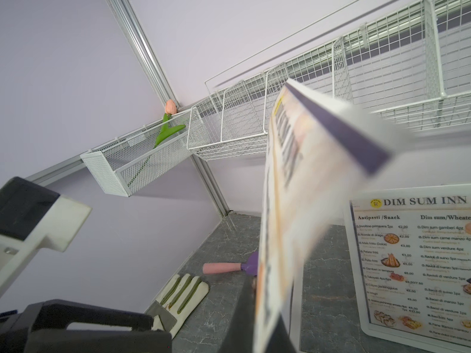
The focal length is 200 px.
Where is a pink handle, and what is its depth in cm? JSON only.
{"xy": [212, 268], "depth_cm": 53.0}
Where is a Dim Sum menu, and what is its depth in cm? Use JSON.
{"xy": [428, 242], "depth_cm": 24.7}
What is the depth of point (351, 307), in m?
0.36
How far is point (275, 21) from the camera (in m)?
0.41
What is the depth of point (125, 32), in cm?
59.4
